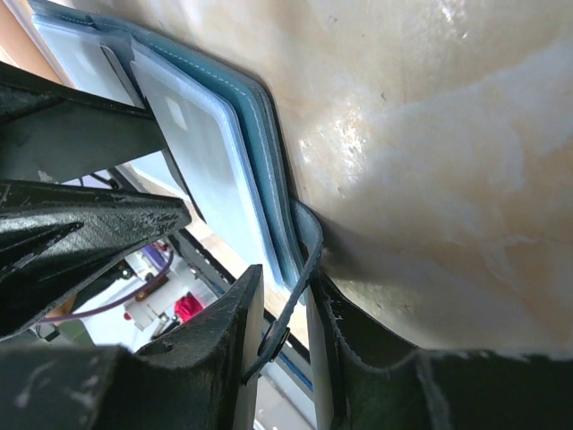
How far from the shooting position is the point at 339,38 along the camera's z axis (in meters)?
0.065

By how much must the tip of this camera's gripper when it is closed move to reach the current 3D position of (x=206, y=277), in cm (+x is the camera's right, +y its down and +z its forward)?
(-9.4, 5.2, 31.0)

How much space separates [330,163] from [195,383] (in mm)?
59

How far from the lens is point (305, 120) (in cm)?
9.0

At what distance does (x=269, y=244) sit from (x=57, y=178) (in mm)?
99

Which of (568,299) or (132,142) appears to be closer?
(568,299)

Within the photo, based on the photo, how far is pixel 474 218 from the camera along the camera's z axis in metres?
0.066

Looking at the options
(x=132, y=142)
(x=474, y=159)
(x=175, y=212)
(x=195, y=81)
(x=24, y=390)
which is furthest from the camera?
(x=132, y=142)

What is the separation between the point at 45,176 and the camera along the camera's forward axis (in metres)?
0.164

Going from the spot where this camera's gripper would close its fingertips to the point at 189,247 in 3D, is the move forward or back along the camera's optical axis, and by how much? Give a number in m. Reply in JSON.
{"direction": "forward", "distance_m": 0.283}

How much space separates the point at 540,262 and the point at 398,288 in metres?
0.047

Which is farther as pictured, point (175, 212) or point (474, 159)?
point (175, 212)

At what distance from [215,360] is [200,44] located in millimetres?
85

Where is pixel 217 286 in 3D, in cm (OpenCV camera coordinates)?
(-7.8, 8.1, 44.0)

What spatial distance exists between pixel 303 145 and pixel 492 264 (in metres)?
0.051

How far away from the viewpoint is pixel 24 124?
0.472ft

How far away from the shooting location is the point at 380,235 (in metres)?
0.095

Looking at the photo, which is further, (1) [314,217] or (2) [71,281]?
(2) [71,281]

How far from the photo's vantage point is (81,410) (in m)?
0.031

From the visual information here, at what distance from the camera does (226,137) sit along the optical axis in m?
0.107

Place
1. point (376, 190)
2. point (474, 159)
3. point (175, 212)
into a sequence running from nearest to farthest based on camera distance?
point (474, 159)
point (376, 190)
point (175, 212)

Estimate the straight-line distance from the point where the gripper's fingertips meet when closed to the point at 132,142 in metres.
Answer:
0.082

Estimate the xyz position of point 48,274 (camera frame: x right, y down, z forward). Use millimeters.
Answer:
(-84, 21, 138)

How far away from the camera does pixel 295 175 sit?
0.113 meters

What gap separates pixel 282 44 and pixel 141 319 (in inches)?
42.41

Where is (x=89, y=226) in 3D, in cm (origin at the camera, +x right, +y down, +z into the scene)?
(-6.4, 0.4, 12.6)

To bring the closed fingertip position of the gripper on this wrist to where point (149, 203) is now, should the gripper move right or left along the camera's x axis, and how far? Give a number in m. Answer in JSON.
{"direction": "left", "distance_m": 0.046}
